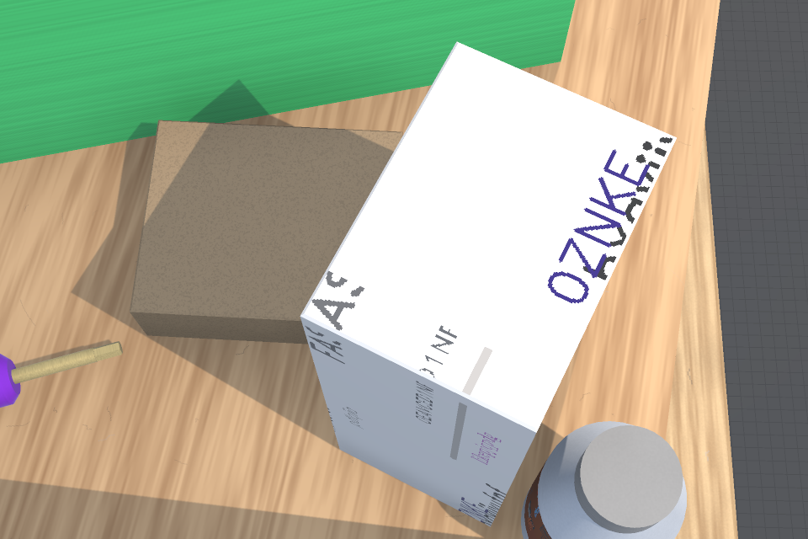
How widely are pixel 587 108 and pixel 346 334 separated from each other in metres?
0.088

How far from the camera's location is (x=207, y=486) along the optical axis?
1.406 feet

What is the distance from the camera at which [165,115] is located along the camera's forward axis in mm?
468

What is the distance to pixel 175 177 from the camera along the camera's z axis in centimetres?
43.9

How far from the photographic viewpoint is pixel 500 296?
0.912 ft

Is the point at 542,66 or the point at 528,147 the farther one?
the point at 542,66

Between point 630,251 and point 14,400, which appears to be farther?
point 630,251

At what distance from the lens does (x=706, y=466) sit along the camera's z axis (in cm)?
43.0

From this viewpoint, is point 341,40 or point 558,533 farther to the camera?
point 341,40

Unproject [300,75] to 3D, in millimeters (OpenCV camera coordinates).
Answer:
(-43, -79, 459)

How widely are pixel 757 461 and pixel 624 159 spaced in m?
1.046

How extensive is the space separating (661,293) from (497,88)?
0.185 meters

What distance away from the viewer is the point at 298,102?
18.87 inches

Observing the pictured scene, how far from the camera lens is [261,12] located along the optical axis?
413 millimetres

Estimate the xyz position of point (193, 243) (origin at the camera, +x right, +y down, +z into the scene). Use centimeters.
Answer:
(-8.1, -1.0, 42.9)

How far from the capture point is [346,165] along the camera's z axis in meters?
0.441

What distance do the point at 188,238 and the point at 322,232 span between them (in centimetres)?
5.2
